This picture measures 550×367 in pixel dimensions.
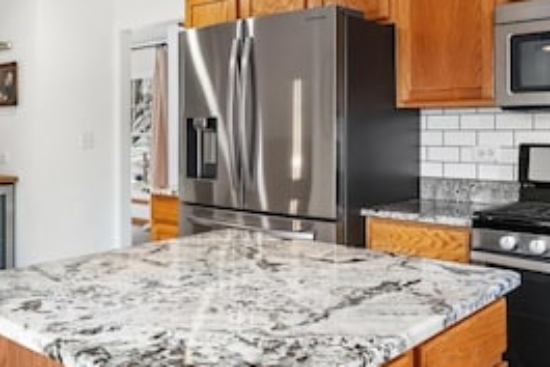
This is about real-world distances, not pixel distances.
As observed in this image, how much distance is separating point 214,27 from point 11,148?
2105 millimetres

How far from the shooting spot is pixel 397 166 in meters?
3.29

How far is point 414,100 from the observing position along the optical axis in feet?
10.4

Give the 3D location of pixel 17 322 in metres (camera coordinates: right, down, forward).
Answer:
(-0.47, 0.25, 1.10)

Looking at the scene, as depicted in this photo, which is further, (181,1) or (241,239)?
(181,1)

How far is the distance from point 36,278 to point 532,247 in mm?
1822

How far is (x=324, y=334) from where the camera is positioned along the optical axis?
3.82 ft

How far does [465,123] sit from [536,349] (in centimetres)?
114

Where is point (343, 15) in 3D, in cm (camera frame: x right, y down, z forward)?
(28, -75, 287)

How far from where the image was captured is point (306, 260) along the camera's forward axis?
180 cm

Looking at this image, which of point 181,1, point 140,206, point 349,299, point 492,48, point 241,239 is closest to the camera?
point 349,299

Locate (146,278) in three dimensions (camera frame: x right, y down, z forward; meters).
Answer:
(-0.31, 0.23, 1.49)

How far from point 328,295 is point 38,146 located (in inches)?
134

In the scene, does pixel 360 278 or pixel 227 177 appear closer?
pixel 360 278

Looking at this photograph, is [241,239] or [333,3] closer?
[241,239]

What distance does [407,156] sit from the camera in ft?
11.1

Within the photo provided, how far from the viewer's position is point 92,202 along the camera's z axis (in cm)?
465

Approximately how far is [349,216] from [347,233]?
0.07 meters

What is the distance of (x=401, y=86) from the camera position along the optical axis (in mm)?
3189

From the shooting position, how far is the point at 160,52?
655cm

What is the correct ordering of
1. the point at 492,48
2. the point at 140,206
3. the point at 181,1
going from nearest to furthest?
1. the point at 492,48
2. the point at 181,1
3. the point at 140,206

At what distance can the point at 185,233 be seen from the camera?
345cm

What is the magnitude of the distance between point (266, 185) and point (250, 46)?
688 millimetres
